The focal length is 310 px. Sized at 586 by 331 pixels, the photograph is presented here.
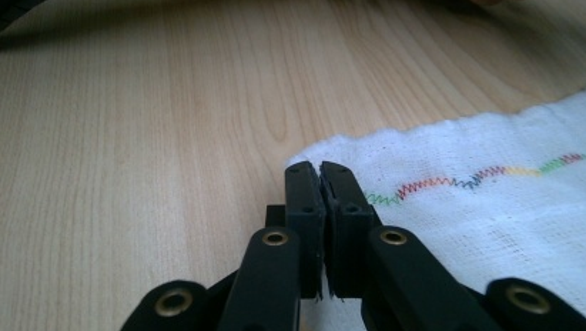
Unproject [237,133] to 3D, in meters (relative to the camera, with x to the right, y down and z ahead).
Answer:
(-0.024, -0.014, 0.133)

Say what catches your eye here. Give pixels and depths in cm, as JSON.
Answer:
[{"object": "cloth", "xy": [488, 209], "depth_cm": 12.4}]

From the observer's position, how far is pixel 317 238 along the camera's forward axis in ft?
0.246

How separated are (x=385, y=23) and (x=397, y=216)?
0.375 feet

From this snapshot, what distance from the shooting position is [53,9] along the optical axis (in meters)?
0.163

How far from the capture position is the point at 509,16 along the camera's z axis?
0.183 m

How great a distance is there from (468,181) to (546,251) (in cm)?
3.7

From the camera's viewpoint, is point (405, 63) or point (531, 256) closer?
point (531, 256)

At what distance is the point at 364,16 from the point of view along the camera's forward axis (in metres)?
0.175

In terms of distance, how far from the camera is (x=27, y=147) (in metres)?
0.124

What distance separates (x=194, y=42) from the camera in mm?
157

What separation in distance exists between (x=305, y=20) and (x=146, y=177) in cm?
11.7

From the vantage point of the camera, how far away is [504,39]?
174mm

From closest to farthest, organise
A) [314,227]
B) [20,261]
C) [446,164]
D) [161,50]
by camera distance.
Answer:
[314,227] → [20,261] → [446,164] → [161,50]

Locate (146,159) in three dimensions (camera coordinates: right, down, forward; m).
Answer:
(-0.059, -0.003, 0.125)

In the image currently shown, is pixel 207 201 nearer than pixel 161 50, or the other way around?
pixel 207 201

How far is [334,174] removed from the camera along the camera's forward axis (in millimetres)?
93

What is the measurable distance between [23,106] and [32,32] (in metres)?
0.048
